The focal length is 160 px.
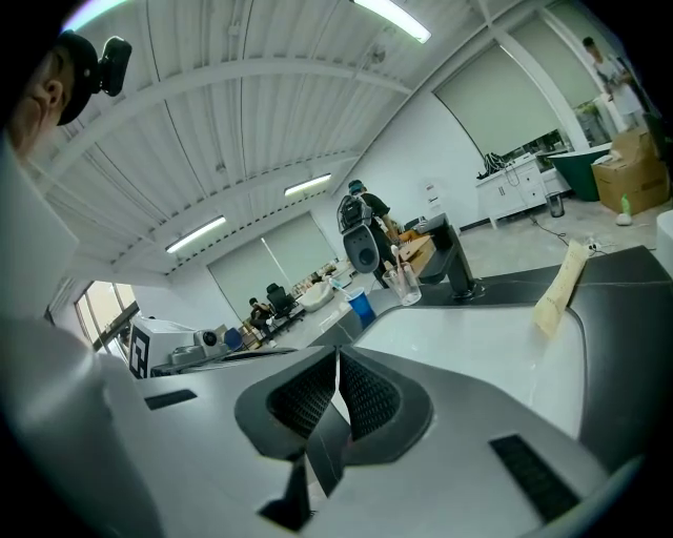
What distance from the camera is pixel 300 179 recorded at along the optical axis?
3476 millimetres

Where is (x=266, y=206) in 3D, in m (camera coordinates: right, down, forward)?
(-1.843, -1.609, 3.739)

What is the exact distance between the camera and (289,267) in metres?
4.611

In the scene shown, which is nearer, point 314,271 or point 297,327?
point 297,327

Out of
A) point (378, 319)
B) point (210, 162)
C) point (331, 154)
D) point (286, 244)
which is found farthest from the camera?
point (286, 244)

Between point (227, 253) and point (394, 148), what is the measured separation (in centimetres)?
494.6

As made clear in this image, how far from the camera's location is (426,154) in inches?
98.02

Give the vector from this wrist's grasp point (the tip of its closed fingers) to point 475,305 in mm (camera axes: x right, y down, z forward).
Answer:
(279, 19, 147)

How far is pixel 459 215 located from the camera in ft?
8.707

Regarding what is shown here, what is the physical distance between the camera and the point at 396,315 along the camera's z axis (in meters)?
0.420

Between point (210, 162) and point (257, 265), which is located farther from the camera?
point (257, 265)

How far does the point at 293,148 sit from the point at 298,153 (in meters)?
0.199

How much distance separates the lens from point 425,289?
0.429 meters

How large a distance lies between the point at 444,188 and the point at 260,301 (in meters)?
5.179

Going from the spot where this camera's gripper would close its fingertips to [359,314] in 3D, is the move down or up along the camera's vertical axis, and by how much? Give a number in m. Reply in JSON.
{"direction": "down", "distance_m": 0.097}

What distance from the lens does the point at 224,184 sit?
2.073m

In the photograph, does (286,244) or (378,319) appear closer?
(378,319)

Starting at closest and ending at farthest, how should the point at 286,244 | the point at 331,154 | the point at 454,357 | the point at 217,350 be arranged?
the point at 217,350 → the point at 454,357 → the point at 331,154 → the point at 286,244

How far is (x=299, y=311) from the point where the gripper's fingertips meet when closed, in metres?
4.213

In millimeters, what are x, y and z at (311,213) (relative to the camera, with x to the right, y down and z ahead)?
(-857, -1789, 4964)

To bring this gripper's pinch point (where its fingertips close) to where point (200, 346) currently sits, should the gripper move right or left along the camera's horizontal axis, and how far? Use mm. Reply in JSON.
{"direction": "left", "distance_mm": 142}

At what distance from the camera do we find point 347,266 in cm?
488.7

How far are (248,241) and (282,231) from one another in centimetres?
103.2

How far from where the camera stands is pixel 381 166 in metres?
3.340

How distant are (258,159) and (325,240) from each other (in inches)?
130.17

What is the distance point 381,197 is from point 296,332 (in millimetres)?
3868

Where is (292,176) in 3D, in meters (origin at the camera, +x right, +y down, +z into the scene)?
(-0.908, -1.864, 2.860)
